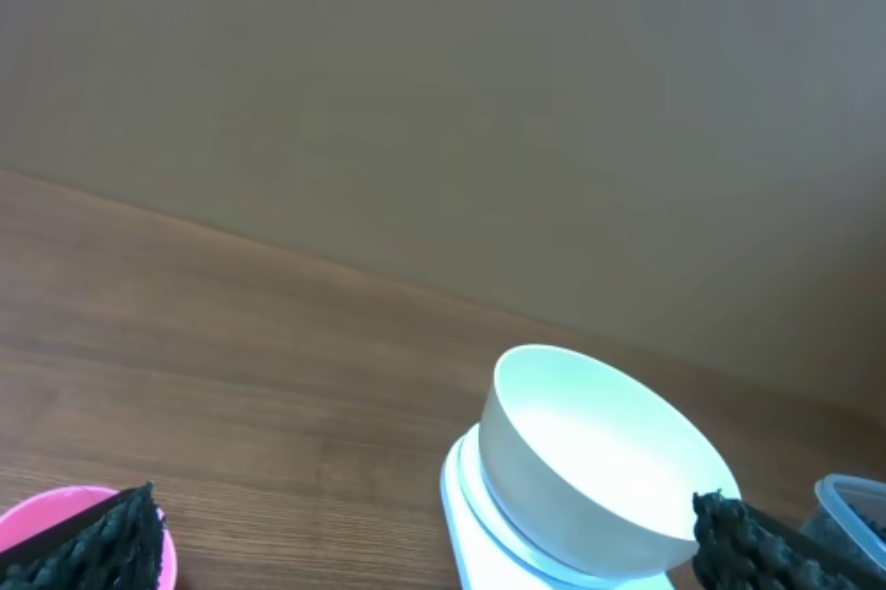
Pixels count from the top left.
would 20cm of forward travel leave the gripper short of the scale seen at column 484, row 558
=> No
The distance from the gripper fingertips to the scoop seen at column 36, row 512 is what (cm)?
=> The scoop seen at column 36, row 512 is 22.2cm away.
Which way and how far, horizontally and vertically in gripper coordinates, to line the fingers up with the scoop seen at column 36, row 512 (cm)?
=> It's 16.7cm to the left and 10.3cm down.
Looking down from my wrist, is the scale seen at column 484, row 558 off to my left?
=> No
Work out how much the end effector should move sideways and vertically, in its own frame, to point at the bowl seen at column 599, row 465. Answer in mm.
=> It's 117mm to the right and 208mm down.
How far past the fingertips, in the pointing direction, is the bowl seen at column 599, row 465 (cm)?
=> That'd be 26.1cm.
